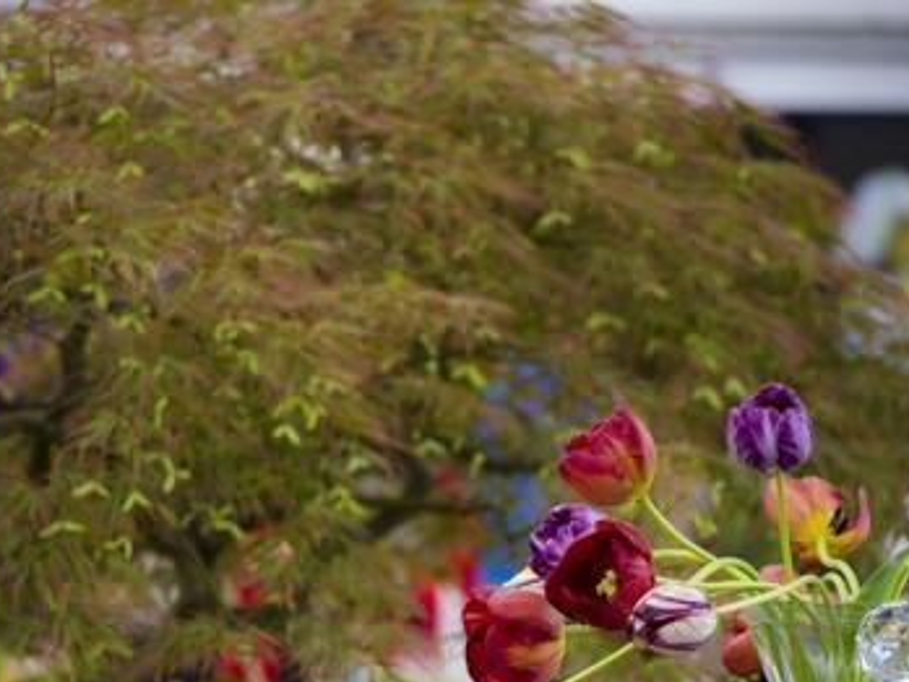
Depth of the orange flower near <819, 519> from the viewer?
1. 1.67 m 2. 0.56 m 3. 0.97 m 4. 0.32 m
1
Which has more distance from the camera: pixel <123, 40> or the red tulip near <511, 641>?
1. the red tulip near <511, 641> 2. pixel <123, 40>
2
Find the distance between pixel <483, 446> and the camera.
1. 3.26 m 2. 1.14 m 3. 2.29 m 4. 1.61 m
3
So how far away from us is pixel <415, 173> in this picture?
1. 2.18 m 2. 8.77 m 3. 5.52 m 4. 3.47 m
1
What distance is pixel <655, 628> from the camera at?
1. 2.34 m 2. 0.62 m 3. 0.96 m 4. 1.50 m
4
